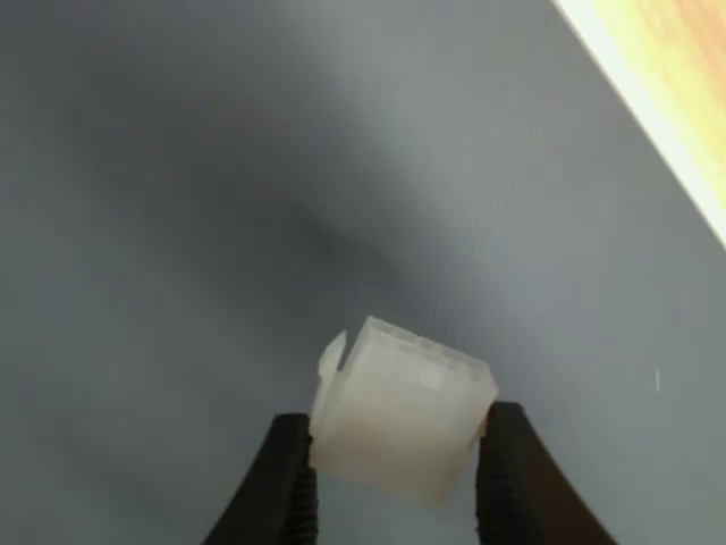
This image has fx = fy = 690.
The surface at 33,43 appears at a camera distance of 17 cm.
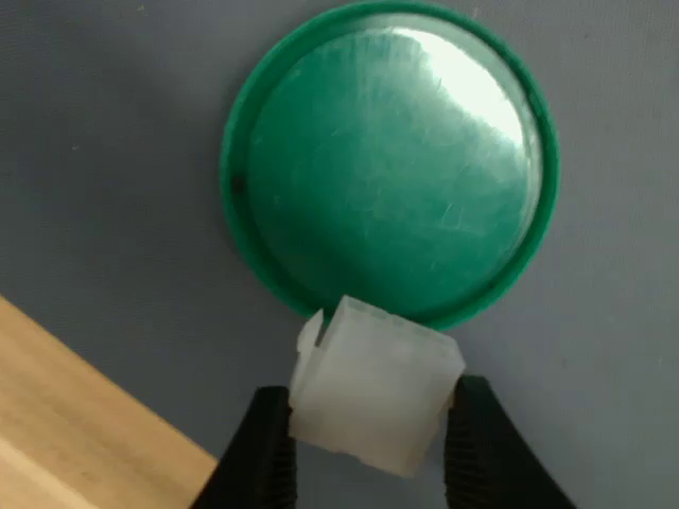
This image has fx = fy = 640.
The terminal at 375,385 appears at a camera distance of 12 cm.
